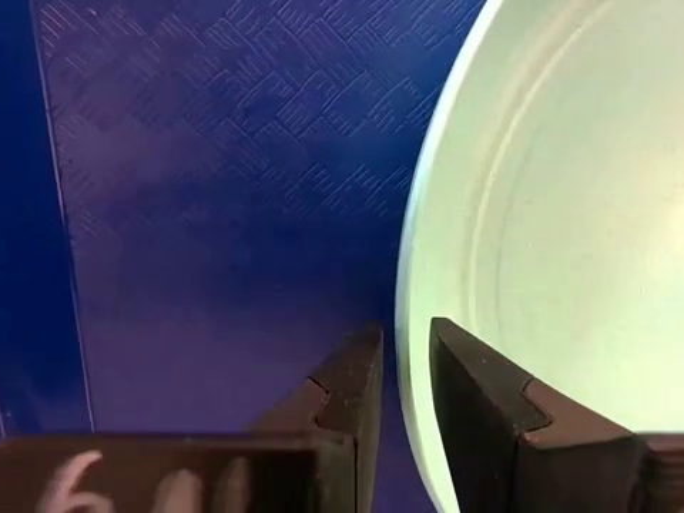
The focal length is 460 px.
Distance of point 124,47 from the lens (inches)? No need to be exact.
Approx. 4 in.
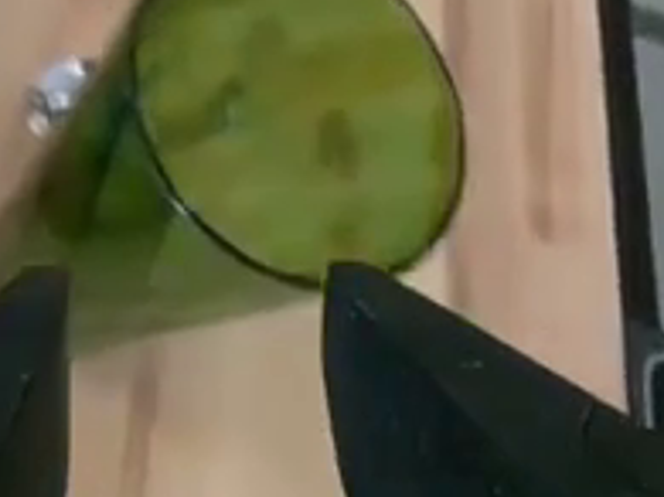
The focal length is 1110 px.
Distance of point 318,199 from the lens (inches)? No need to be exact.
Approx. 11 in.
